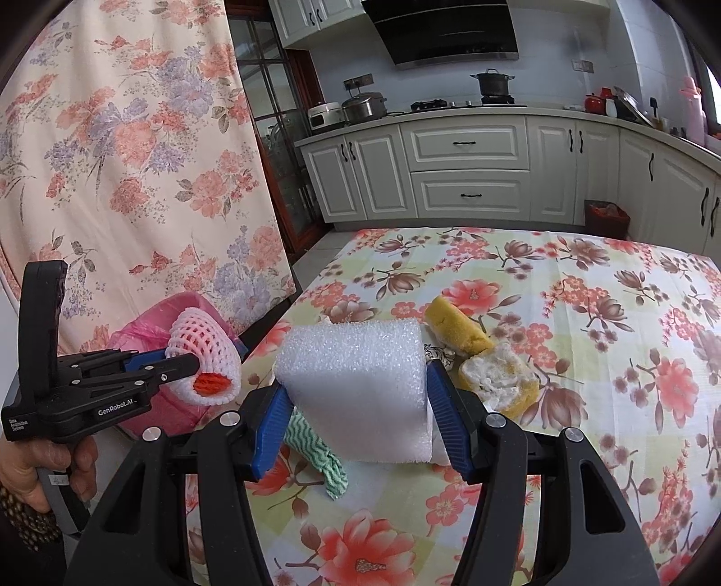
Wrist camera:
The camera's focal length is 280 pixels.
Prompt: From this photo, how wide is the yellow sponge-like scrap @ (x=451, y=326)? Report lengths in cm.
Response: Maybe 3.1 cm.

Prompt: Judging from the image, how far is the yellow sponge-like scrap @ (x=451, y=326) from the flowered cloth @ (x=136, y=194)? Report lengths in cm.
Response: Looks like 58.2 cm.

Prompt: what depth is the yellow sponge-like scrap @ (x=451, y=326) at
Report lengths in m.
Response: 0.226 m.

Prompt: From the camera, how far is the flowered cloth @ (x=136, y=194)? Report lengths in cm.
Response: Close to 37.8 cm.

